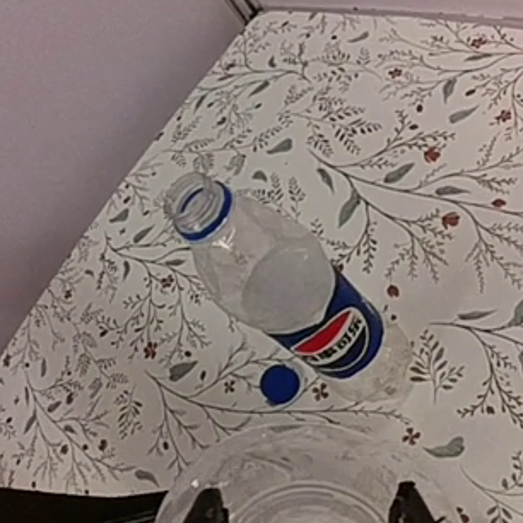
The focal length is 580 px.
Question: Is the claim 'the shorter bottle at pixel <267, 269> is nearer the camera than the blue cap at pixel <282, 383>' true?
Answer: Yes

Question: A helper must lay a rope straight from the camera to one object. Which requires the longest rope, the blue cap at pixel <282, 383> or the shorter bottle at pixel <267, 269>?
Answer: The blue cap

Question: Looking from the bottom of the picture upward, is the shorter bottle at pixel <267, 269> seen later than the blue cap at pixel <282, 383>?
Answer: Yes

